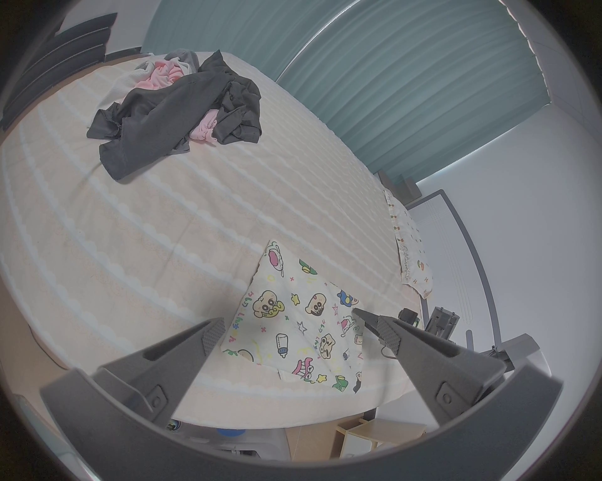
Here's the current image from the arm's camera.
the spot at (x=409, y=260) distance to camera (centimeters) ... 77.7
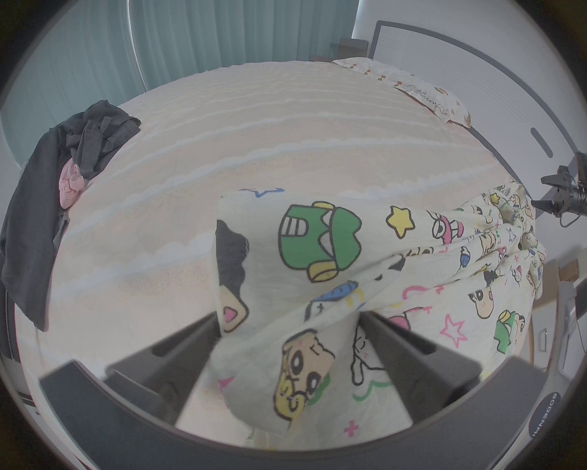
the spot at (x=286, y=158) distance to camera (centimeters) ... 14.3
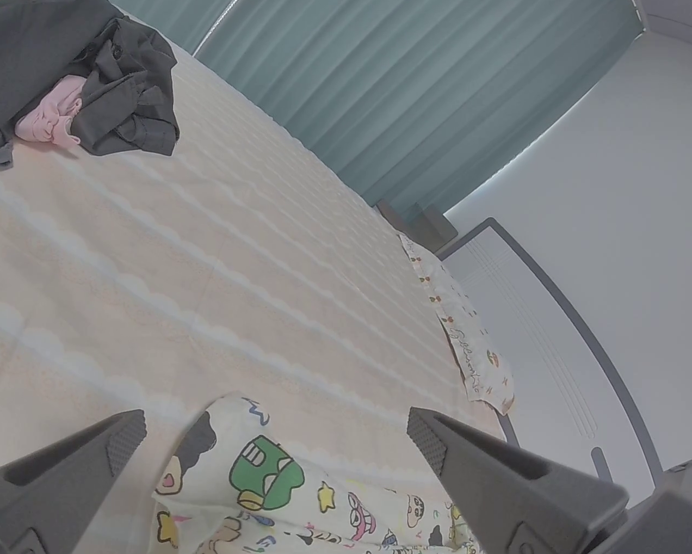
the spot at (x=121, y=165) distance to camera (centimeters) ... 22.5
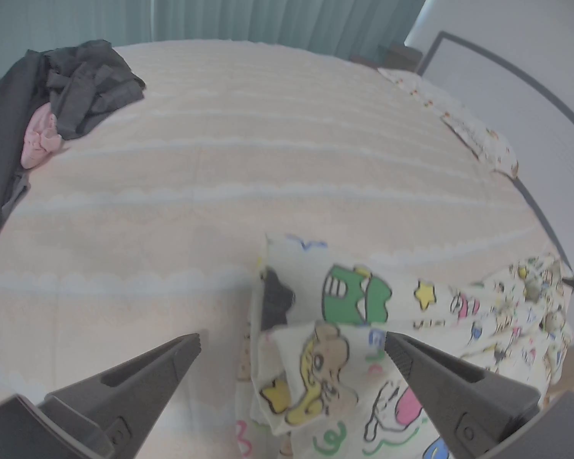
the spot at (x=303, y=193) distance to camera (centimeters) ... 17.7
